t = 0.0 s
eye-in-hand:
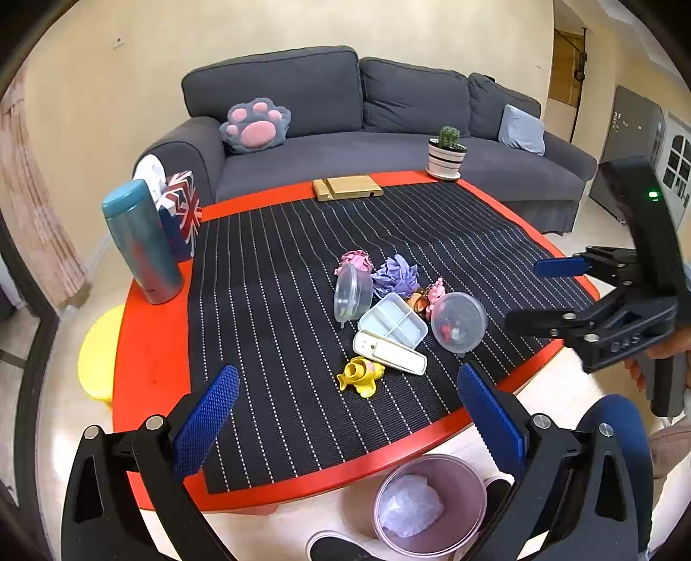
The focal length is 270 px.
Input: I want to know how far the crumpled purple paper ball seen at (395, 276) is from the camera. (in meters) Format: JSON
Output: {"value_m": 0.290}
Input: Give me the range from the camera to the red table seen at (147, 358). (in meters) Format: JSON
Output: {"value_m": 0.234}
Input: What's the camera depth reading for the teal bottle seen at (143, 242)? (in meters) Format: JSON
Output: {"value_m": 0.236}
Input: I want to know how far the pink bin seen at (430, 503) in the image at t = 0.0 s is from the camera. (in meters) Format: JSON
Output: {"value_m": 0.451}
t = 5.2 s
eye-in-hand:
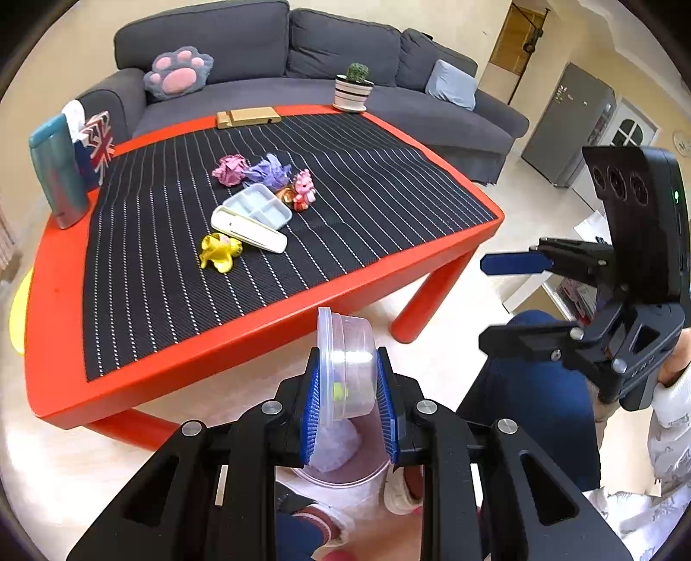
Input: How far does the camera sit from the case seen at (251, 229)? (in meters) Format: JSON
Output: {"value_m": 0.227}
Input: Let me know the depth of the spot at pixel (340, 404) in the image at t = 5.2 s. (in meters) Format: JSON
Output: {"value_m": 0.104}
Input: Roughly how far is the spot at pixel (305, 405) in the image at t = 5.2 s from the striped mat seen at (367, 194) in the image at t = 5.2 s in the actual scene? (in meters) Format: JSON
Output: {"value_m": 0.305}
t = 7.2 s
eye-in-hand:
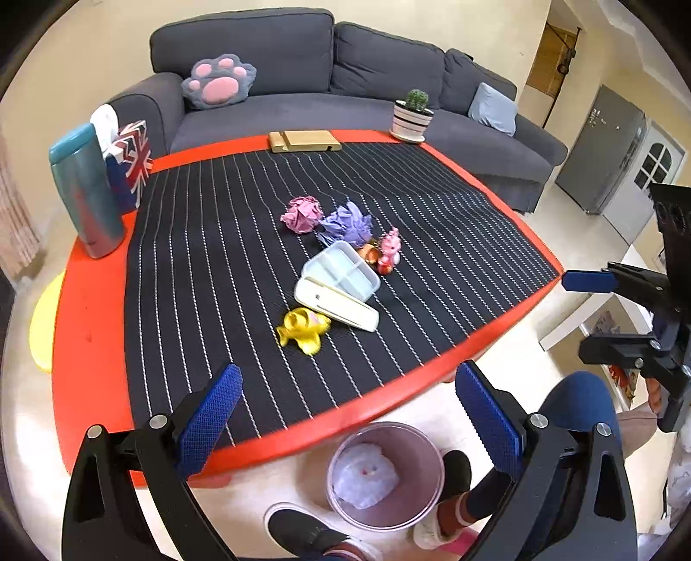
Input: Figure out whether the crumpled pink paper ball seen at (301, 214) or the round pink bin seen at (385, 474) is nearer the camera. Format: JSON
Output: {"value": "crumpled pink paper ball"}
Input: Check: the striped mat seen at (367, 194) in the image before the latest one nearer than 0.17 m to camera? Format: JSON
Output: {"value": false}
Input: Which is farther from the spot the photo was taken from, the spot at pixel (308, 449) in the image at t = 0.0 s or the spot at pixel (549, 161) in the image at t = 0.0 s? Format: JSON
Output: {"value": "spot at pixel (549, 161) in the image at t = 0.0 s"}
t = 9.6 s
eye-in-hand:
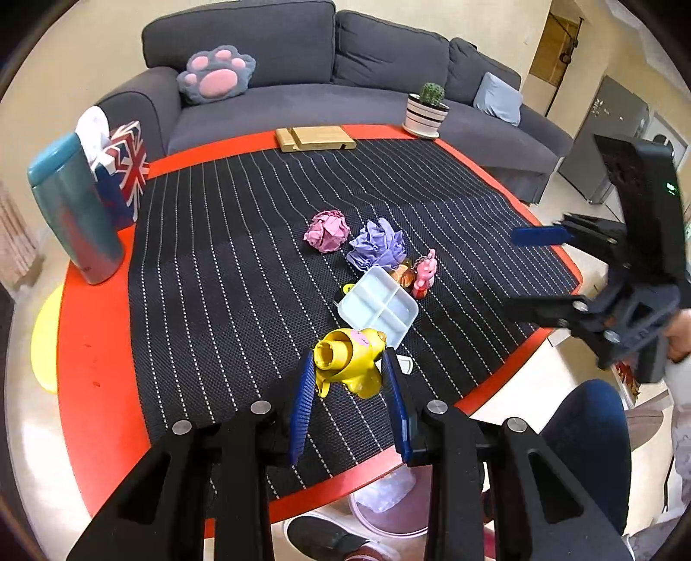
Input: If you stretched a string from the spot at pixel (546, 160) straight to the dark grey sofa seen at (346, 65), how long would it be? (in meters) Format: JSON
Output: {"value_m": 1.247}
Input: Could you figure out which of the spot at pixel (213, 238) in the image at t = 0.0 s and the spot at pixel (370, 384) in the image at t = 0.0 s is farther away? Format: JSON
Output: {"value": "spot at pixel (213, 238) in the image at t = 0.0 s"}
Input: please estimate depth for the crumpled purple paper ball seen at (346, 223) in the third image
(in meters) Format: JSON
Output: {"value_m": 0.261}
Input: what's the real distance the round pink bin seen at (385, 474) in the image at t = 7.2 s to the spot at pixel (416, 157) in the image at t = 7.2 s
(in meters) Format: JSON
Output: {"value_m": 0.705}
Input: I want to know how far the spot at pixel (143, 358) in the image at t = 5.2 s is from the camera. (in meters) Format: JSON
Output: {"value_m": 0.158}
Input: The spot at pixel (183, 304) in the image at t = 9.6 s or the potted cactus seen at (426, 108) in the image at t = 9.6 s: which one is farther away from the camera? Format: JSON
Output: {"value": "potted cactus seen at (426, 108) in the image at t = 9.6 s"}
